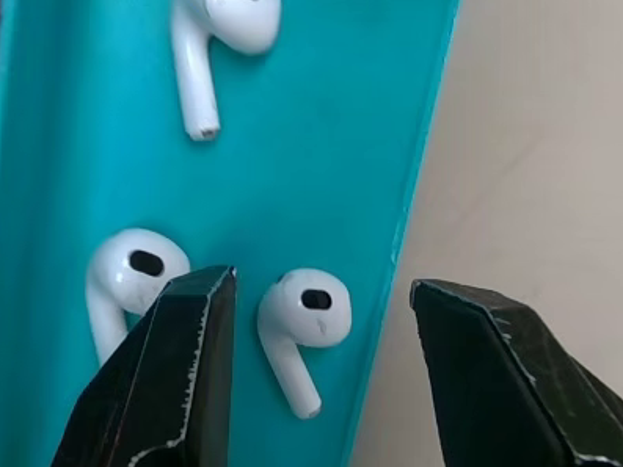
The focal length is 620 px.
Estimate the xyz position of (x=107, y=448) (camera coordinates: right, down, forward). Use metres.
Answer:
(-0.020, 0.022, 0.060)

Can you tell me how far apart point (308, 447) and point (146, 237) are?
2.22 inches

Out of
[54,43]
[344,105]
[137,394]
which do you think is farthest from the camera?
[344,105]

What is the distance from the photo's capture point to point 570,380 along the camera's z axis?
0.231 feet

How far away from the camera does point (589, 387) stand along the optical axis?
0.230ft

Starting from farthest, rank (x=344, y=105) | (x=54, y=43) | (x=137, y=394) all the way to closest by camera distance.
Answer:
1. (x=344, y=105)
2. (x=54, y=43)
3. (x=137, y=394)

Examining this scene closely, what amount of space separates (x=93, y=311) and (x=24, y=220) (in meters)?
0.021

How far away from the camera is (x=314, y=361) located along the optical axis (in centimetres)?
12.7

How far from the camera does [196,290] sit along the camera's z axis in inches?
3.68

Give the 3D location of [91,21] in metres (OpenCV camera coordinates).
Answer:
(-0.036, -0.035, 0.101)

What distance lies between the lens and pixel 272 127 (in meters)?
0.119

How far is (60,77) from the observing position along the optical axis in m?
0.099

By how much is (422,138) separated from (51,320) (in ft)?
0.260

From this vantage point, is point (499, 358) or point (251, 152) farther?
point (251, 152)

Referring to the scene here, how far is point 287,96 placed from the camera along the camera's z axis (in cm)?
11.9

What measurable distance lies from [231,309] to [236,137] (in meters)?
0.033

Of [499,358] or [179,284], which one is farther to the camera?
[179,284]

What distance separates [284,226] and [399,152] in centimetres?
2.7

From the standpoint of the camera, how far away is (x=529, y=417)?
0.221ft

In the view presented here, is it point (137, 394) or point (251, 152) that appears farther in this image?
point (251, 152)

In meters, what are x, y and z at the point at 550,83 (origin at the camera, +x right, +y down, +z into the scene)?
(0.050, -0.031, 0.133)

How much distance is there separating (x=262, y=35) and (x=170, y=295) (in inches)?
1.93

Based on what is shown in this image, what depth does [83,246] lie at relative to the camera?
0.356 feet
